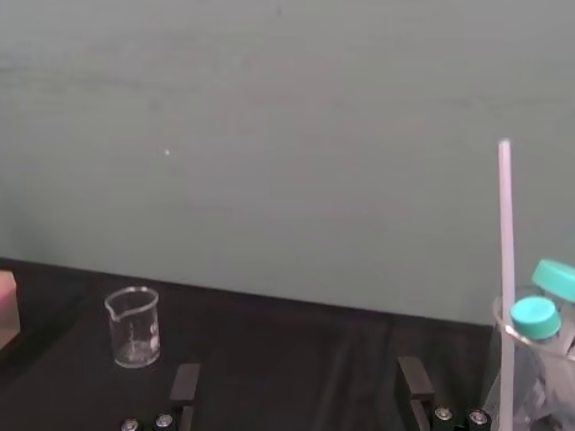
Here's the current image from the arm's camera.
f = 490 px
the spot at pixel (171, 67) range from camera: 70.2 centimetres.
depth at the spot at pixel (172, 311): 44.3 centimetres.
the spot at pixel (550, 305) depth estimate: 25.4 centimetres.
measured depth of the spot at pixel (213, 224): 78.0 centimetres.
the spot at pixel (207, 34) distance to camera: 67.5 centimetres.
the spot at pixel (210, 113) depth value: 71.5 centimetres.
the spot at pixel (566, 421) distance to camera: 28.4 centimetres.
